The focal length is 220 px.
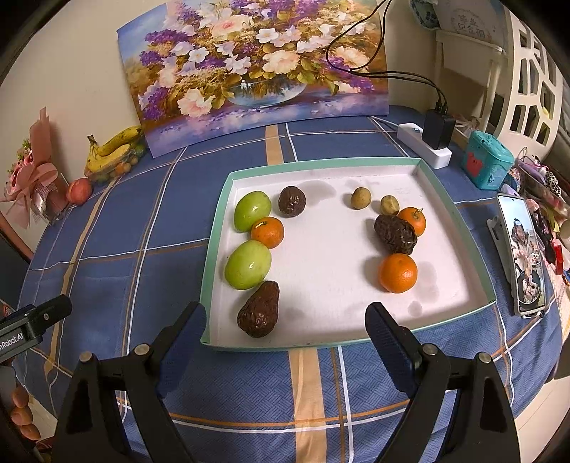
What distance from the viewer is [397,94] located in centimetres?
44.5

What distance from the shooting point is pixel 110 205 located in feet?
1.20

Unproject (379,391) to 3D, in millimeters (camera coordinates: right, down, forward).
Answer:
(83, 127, 145)

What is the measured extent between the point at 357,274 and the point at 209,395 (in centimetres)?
18.9

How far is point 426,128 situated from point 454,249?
8.74 inches

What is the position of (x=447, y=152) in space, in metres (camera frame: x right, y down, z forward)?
(0.289, -0.163, 0.280)

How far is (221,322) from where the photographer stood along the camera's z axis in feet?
0.67

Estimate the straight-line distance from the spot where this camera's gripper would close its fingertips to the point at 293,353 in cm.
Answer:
7.9

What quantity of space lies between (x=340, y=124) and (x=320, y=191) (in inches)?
8.87

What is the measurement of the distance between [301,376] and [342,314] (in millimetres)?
68

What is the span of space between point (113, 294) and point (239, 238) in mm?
209

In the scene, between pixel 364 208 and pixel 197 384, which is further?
pixel 364 208

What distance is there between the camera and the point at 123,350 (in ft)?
0.62

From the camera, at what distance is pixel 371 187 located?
0.923 ft

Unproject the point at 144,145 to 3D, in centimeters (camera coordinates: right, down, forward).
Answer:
(-39.1, -27.7, 47.3)

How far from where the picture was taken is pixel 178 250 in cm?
26.5

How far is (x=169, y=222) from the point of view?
297mm

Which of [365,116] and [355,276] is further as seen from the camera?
[365,116]

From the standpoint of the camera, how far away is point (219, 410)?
15.1 centimetres

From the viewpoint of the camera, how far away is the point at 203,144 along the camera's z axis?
43.5cm

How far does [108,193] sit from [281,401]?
21.84 inches

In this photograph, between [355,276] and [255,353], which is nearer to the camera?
[255,353]

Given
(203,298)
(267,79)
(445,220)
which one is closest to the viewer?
(203,298)

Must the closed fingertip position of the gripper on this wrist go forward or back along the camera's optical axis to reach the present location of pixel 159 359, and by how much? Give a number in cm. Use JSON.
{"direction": "back", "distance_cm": 6.8}

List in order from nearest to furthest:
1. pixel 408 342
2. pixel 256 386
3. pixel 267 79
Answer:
1. pixel 408 342
2. pixel 256 386
3. pixel 267 79

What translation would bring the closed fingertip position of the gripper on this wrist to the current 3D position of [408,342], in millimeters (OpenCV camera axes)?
(48, 2, -60)

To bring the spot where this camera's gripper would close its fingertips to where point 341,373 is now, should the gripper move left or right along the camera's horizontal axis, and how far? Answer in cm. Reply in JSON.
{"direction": "right", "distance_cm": 4.9}
